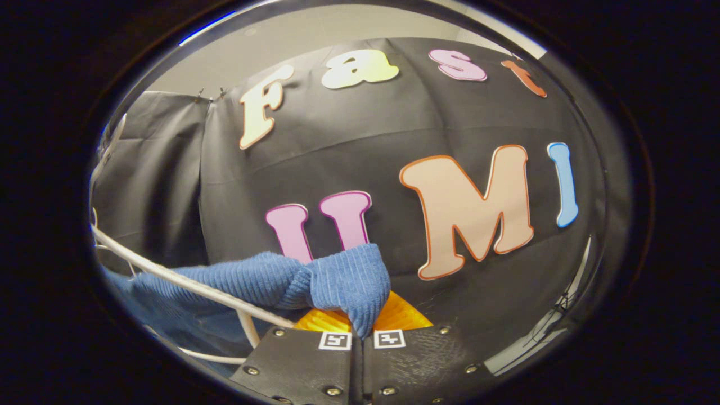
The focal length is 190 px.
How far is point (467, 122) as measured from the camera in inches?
13.34

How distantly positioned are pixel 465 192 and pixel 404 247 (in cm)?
19.3

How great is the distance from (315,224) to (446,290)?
0.38 meters

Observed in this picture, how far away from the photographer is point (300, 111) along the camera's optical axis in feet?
1.39

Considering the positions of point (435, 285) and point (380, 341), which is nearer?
point (380, 341)

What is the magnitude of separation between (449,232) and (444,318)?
0.29 m

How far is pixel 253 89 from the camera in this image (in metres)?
0.46

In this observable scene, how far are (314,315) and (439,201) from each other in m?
0.34

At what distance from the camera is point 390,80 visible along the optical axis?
38.2cm

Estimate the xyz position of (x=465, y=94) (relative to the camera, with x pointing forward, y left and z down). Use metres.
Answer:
(0.339, -0.288, -0.354)

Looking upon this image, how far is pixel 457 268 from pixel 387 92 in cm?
53.9

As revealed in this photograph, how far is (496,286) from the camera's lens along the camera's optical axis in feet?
1.13

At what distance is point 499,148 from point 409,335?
0.46m

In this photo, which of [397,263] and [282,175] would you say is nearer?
[397,263]

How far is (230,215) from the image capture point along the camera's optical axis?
0.46 m

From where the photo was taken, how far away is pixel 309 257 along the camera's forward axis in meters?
0.43

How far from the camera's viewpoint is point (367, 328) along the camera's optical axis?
0.248 feet

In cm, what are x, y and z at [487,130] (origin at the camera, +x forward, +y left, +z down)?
(32.7, -31.6, -21.7)

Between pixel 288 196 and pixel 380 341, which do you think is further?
pixel 288 196

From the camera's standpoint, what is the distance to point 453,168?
34.2 centimetres

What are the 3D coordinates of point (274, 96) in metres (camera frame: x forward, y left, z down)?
(0.435, 0.290, -0.418)
